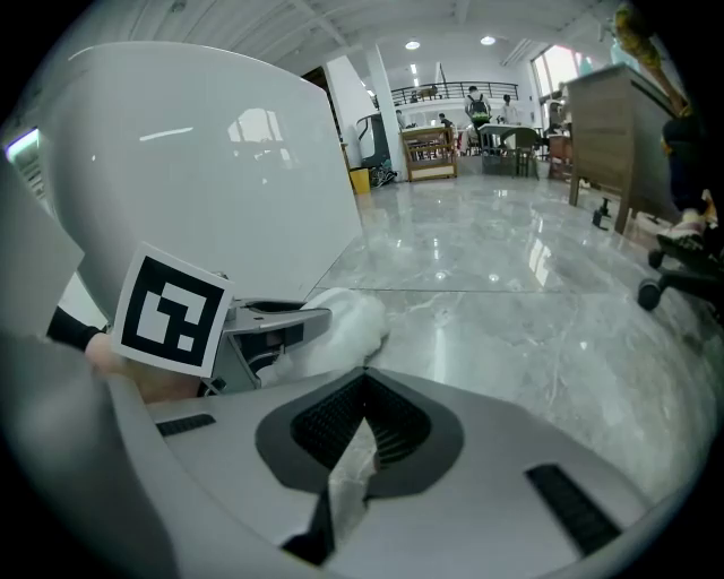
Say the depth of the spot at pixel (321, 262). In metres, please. 0.451 metres
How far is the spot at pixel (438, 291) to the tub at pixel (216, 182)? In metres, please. 0.421 metres
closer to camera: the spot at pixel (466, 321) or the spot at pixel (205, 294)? the spot at pixel (205, 294)
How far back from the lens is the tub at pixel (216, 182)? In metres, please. 0.189 metres
